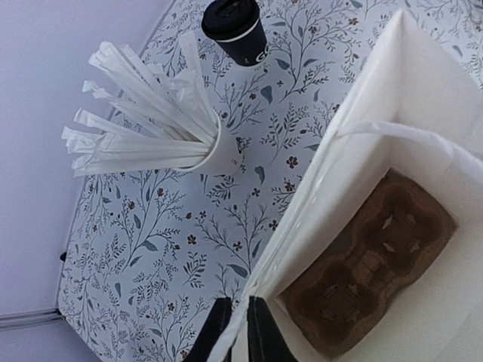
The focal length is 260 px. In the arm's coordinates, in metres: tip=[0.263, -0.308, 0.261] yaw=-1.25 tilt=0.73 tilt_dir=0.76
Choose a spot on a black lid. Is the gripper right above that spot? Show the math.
Black lid: at (235, 31)
Spot straight below the gripper: (308, 251)
Offset right in the picture ≈ -0.061 m
Offset up in the picture ≈ 0.287 m
Picture right, in the arm's axes = (cos(yaw), sin(yaw)) = (cos(-1.25), sin(-1.25)) = (0.315, -0.949)
Picture up, in the arm's axes = (-sin(yaw), cos(yaw)) = (0.949, 0.315)
Move = offset right · picture right + offset up · picture up = -0.061 · (0.315, -0.949) + 0.287 · (0.949, 0.315) = (0.253, 0.148) m
Target = tip + move = (0.263, -0.308) + (0.253, 0.148) = (0.516, -0.160) m
Distance to move = √(0.253² + 0.148²) = 0.293 m
Lined up (within 0.02 m)? 0.293 ≥ 0.02, so no
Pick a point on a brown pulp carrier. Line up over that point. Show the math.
Brown pulp carrier: at (370, 264)
Spot straight below the gripper: (308, 251)
Offset right in the picture ≈ 0.077 m
Offset up in the picture ≈ -0.013 m
Picture right, in the arm's axes = (cos(yaw), sin(yaw)) = (cos(-1.25), sin(-1.25)) = (0.315, -0.949)
Picture up, in the arm's axes = (-sin(yaw), cos(yaw)) = (0.949, 0.315)
Move = offset right · picture right + offset up · picture up = 0.077 · (0.315, -0.949) + (-0.013) · (0.949, 0.315) = (0.012, -0.077) m
Target = tip + move = (0.263, -0.308) + (0.012, -0.077) = (0.275, -0.385) m
Distance to move = √(0.012² + (-0.077)²) = 0.078 m
Lined up already (within 0.02 m)? 0.078 ≥ 0.02, so no
